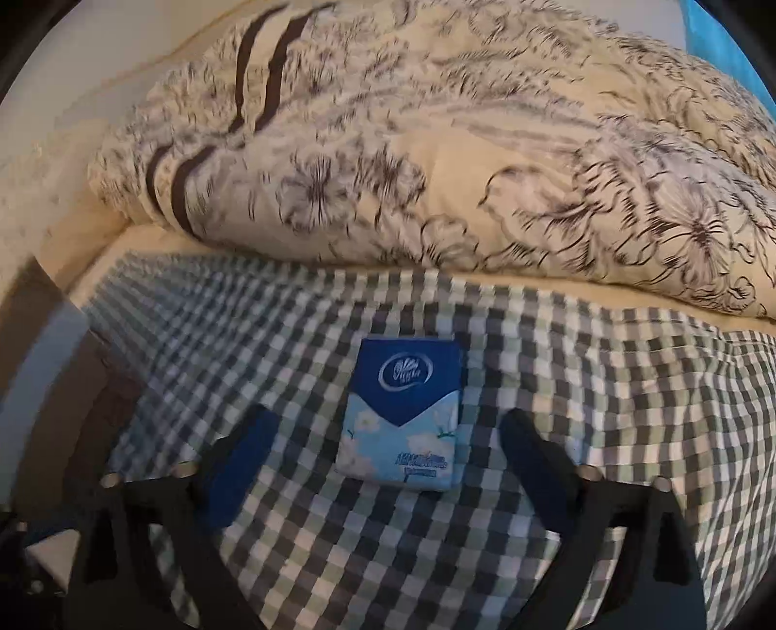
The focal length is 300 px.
Question: To back away from the checked cloth located at <561, 351>, should the gripper move toward the left or right side of the image?
Answer: Left.

Question: If a marble started at the checked cloth located at <561, 351> and rolled straight toward the left edge of the photo, would it cross the photo's centre line?
Answer: Yes.

